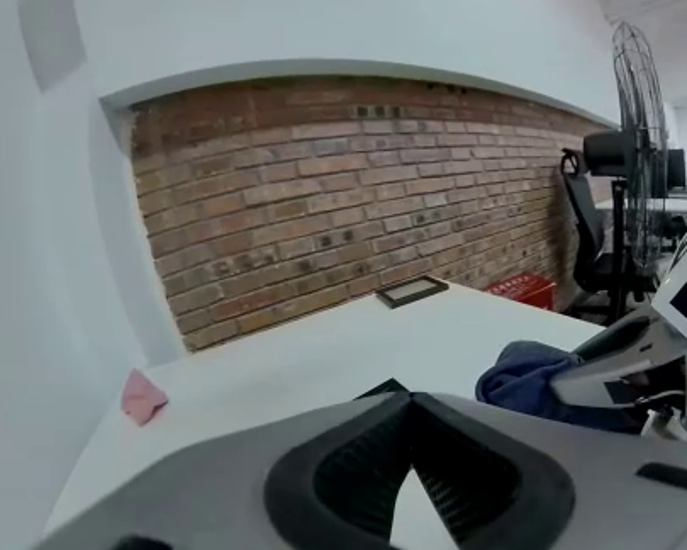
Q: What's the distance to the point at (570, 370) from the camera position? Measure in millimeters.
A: about 138 mm
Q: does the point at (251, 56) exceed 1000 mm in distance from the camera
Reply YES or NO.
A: NO
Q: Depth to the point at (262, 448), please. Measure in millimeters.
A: about 70 mm
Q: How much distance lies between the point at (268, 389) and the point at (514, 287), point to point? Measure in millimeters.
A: about 1028 mm
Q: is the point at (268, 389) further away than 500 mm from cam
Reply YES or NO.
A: NO
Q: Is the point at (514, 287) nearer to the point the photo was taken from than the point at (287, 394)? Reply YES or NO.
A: NO
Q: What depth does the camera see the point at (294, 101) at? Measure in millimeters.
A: about 731 mm
